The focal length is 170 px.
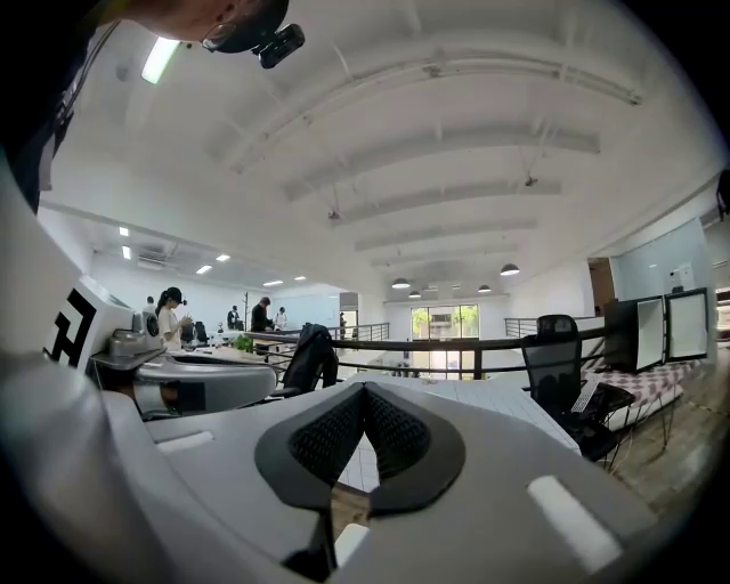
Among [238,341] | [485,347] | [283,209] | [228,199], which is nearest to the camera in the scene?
[485,347]

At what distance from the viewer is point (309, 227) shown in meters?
3.482

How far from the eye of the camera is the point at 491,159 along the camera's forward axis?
1900mm

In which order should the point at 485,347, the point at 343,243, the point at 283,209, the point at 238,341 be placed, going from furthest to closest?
1. the point at 343,243
2. the point at 283,209
3. the point at 238,341
4. the point at 485,347

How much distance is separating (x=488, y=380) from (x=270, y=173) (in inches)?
140.59

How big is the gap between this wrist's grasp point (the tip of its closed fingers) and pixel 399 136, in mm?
2776

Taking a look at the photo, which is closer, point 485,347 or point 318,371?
point 485,347

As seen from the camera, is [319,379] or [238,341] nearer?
[319,379]

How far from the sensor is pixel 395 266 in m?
5.495

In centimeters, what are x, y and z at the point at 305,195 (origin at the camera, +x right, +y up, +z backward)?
(-105.9, 176.5, -270.3)

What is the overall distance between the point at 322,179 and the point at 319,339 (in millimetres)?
2506

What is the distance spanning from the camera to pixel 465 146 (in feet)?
5.724

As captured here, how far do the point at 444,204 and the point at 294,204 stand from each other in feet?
9.628

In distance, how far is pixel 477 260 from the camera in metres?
4.719

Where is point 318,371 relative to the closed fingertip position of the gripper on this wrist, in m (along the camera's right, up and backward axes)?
(-0.380, -0.578, -1.241)

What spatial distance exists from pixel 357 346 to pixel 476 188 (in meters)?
3.416

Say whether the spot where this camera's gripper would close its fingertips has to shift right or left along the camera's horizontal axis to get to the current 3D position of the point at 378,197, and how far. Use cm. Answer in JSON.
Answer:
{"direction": "right", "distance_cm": 25.0}

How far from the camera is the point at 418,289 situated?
608.2cm

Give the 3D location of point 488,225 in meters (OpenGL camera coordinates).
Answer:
(2.967, 1.694, -3.462)

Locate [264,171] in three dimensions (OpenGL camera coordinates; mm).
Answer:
(-1535, 1885, -2064)

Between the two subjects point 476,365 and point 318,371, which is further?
point 318,371

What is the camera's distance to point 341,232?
4013 mm

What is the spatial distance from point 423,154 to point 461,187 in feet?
3.686

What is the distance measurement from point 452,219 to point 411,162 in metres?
1.800

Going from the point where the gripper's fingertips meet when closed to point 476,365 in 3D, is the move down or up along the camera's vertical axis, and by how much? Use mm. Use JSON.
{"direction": "down", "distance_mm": 476}

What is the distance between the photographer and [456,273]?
5.367m

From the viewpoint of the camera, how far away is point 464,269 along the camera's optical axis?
205.36 inches
